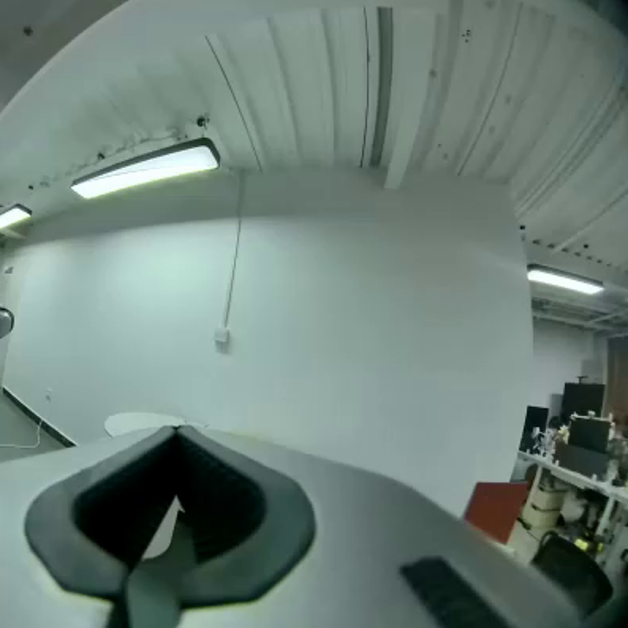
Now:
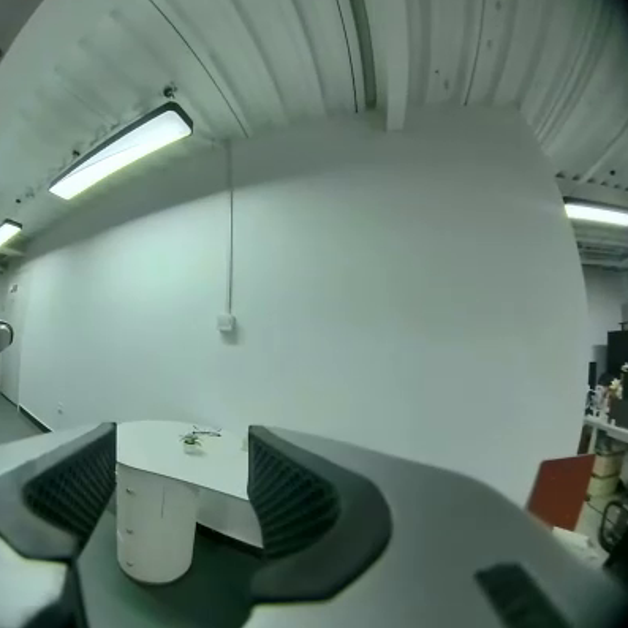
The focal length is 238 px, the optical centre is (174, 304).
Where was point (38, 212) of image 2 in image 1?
[49, 202]
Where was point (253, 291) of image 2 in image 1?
[248, 311]
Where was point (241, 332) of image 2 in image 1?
[234, 345]
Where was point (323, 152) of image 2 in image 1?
[325, 200]
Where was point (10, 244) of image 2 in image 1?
[14, 227]
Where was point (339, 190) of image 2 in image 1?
[333, 236]
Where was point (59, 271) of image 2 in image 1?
[61, 261]
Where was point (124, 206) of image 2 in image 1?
[136, 212]
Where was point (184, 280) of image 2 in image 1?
[187, 292]
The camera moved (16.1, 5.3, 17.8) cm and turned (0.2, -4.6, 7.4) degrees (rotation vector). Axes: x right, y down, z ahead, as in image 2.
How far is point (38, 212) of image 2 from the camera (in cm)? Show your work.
Match in image 1: (49, 202)
Lens distortion: too large to triangulate
Depth by eye ≈ 265.3 cm
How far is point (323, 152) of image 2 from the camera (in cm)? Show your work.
Match in image 1: (325, 200)
Lens distortion: too large to triangulate
Depth by eye ≈ 111.8 cm
